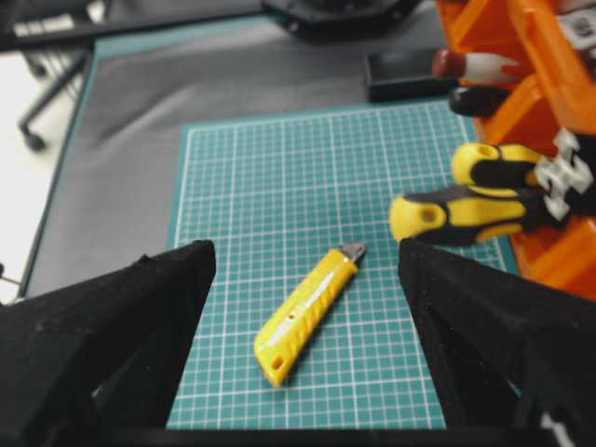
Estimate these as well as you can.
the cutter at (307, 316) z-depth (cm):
45.1
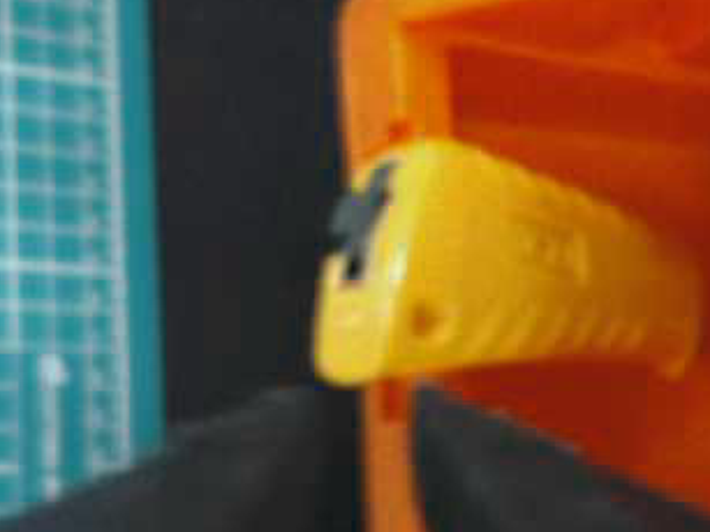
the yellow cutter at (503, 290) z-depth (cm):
22.6
